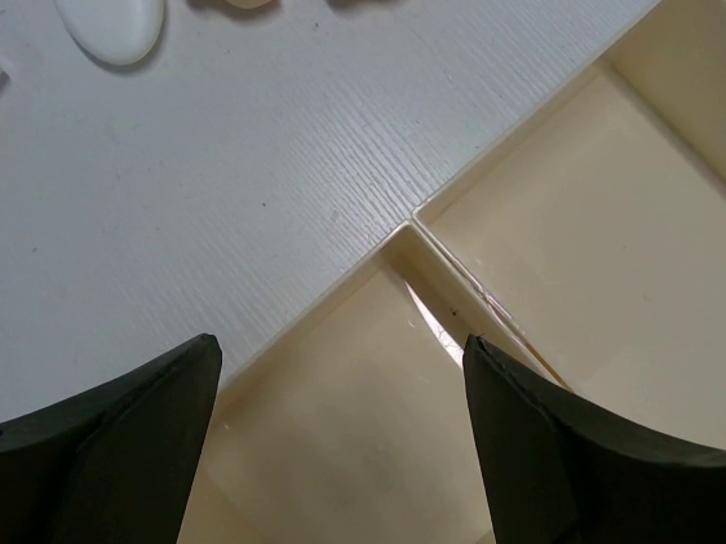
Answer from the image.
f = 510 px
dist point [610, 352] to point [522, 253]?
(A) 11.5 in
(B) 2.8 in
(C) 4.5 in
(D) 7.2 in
(B) 2.8 in
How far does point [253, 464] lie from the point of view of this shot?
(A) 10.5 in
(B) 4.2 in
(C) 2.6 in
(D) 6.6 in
(A) 10.5 in
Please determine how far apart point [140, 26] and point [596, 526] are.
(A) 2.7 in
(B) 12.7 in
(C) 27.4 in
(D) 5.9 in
(B) 12.7 in
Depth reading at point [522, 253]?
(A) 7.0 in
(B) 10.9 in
(B) 10.9 in
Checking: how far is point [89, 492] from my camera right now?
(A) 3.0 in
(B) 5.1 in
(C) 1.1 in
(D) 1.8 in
(A) 3.0 in
